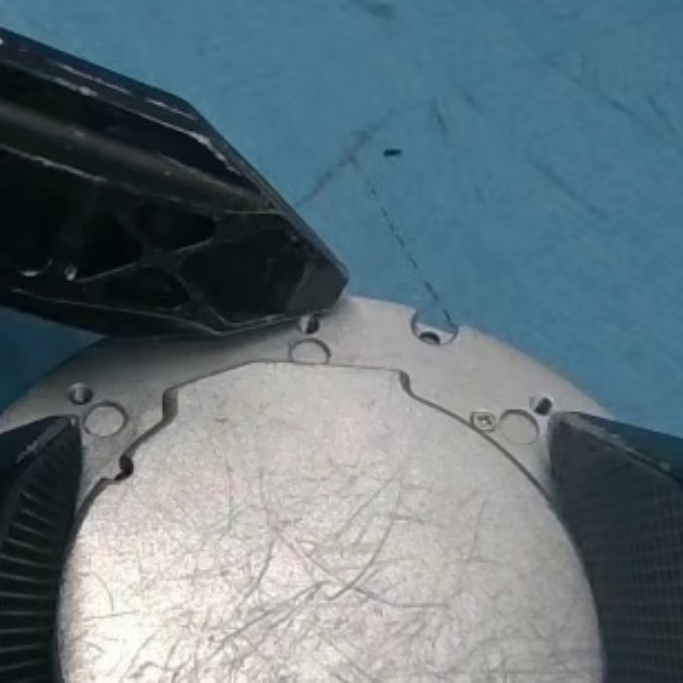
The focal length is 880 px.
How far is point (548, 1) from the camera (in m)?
0.22
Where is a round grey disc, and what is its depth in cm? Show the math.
Location: (330, 639)
Endpoints: (63, 607), (592, 607)
Size in pixels = 592 - 63 = 529 px
Actual size ≈ 5.3 cm
Distance from the camera = focal length · actual size / size in pixels = 880 · 5.3 / 529 = 8.8 cm
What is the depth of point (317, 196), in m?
0.18
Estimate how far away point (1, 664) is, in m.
0.07
